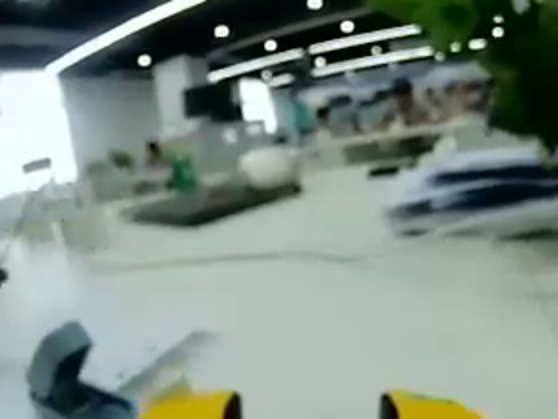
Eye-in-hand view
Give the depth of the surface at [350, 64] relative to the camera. That's 4.945 metres.
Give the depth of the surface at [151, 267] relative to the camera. That's 0.436 metres.
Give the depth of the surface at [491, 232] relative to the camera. That's 0.313 metres.
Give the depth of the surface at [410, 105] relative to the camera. That's 3.384 metres.
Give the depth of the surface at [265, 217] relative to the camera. That's 0.590 metres.
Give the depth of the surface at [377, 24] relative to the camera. That's 4.755 metres.
